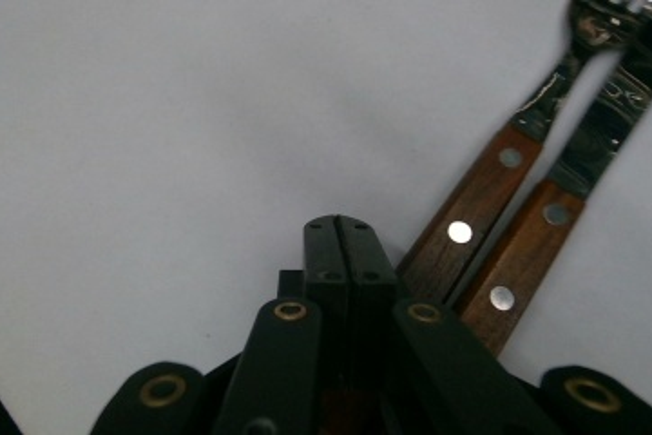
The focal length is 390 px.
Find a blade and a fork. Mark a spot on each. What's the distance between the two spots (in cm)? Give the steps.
Blade: at (622, 104), depth: about 11.5 cm
Fork: at (605, 20), depth: about 12.5 cm
Offset in the image plane: about 2.9 cm
Depth offset = 12.5 - 11.5 = 1.0 cm
Straight-line distance = sqrt(offset in the image plane^2 + depth offset^2) = sqrt(2.9^2 + 1.0^2) = 3.1 cm
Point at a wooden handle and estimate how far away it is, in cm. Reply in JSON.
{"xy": [491, 305], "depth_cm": 10.0}
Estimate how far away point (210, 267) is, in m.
0.112
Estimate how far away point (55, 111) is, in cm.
13.0
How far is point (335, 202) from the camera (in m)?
0.115
